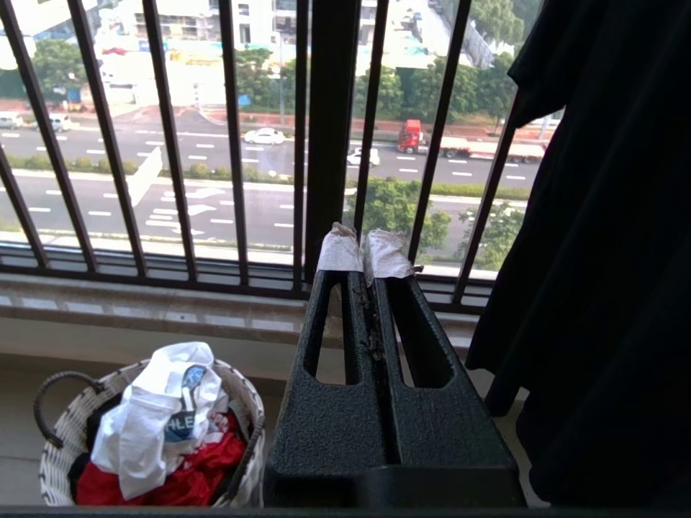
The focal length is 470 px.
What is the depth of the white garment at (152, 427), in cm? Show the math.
Actual size ≈ 24.6 cm
Edge pixels: (117, 473), (212, 354)
Size in pixels = √((212 − 117)² + (473 − 354)²) = 152 px
Distance = focal length × actual size ÷ size in pixels = 470 × 24.6 ÷ 152 = 76.1 cm
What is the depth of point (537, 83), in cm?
48.7
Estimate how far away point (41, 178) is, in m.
1.040
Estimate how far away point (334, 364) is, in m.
1.142
